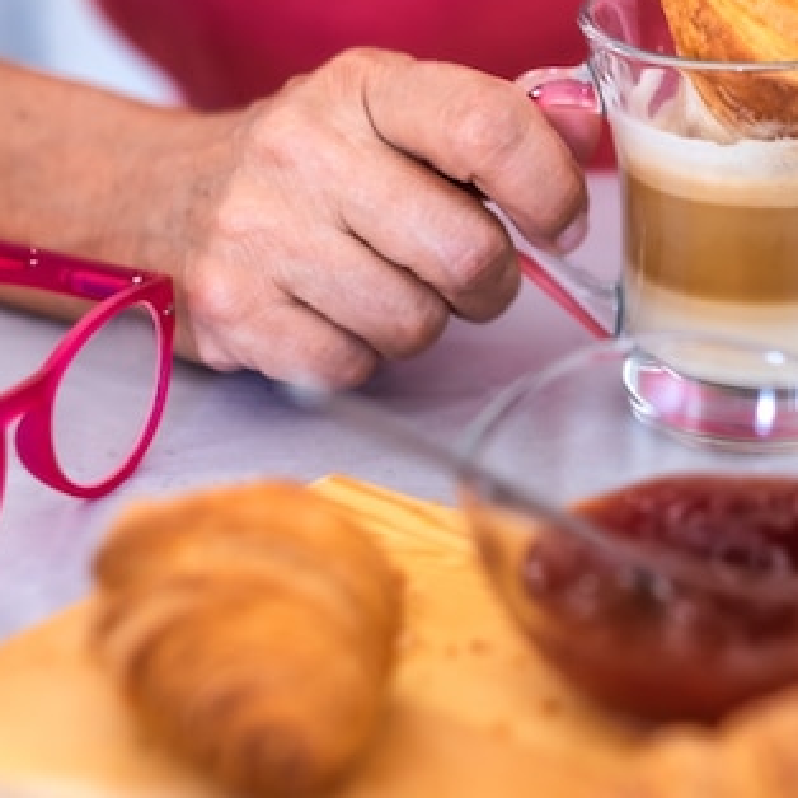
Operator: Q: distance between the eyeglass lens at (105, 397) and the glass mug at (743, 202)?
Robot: 17.4 cm
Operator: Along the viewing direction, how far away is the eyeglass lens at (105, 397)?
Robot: Roughly 80.0 cm from the viewpoint.
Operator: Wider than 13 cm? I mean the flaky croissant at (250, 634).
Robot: no
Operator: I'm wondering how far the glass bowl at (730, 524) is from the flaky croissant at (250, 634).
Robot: 10.5 cm
